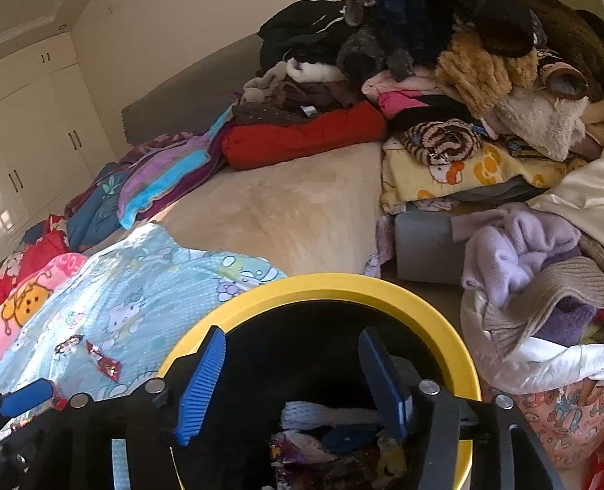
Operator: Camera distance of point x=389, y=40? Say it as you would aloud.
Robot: Five hundred sixty-five millimetres.
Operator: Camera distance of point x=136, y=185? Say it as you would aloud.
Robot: Seven hundred thirty-five millimetres.
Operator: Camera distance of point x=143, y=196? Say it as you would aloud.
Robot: Seven hundred twenty-one millimetres.
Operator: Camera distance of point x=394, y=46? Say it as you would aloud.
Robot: Five hundred fifty-three millimetres.
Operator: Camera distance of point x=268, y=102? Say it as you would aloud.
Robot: Eight hundred twenty-two millimetres.
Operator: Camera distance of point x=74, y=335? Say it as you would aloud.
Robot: Three hundred thirty-nine millimetres.
